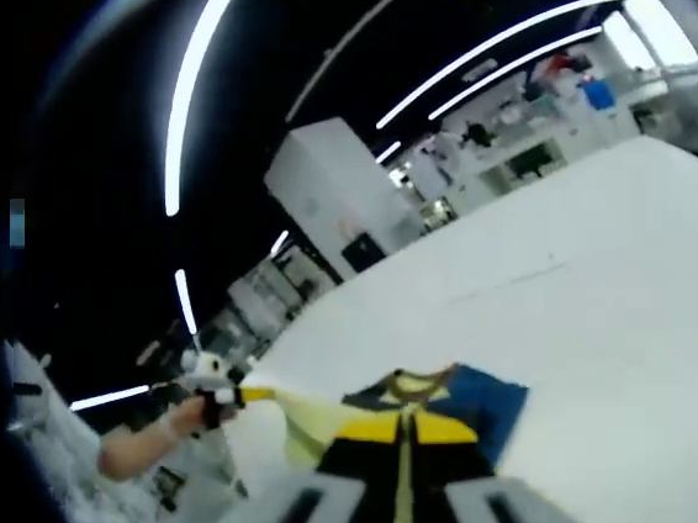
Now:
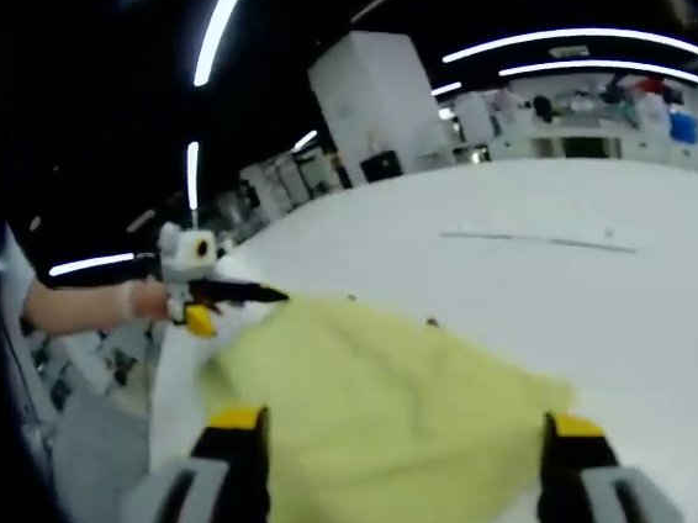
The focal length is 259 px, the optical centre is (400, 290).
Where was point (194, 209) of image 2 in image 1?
[194, 333]
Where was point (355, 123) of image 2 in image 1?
[323, 216]
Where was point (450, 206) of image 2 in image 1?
[440, 277]
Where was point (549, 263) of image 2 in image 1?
[517, 297]
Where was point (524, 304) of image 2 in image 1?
[509, 330]
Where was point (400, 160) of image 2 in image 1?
[375, 239]
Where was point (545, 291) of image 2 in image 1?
[519, 317]
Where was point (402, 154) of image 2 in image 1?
[375, 232]
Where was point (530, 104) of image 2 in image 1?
[467, 136]
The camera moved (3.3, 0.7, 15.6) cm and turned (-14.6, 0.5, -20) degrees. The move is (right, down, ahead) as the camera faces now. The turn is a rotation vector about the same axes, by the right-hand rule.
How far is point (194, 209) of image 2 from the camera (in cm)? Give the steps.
Same point in image 1: (194, 333)
Lens distortion: too large to triangulate
Depth ≈ 413.8 cm
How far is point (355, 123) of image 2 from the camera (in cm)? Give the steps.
Same point in image 1: (323, 216)
Lens distortion: too large to triangulate
Depth ≈ 244.7 cm
